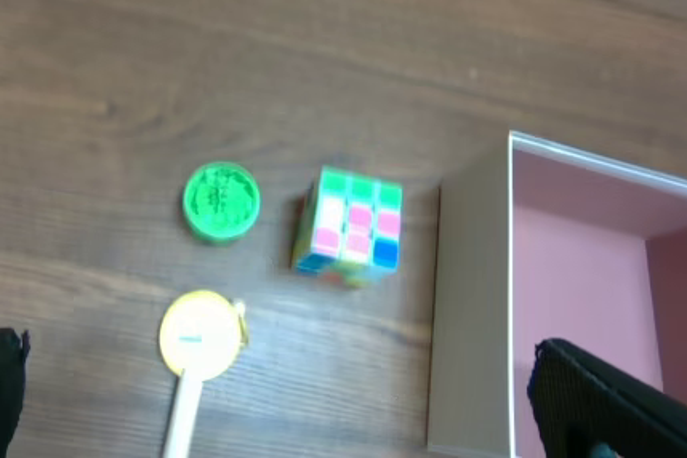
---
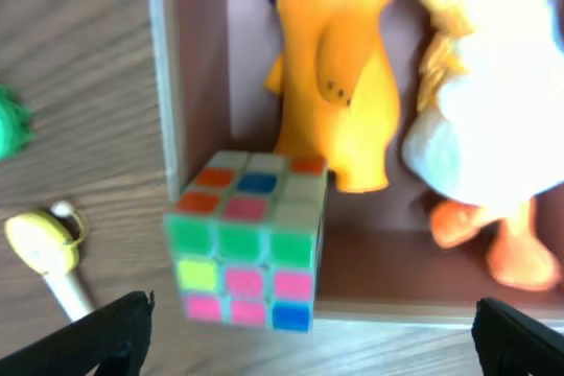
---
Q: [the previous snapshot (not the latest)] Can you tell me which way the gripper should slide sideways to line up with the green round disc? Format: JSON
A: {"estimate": "left"}
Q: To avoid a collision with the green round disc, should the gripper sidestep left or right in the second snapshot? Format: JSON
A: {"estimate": "right"}
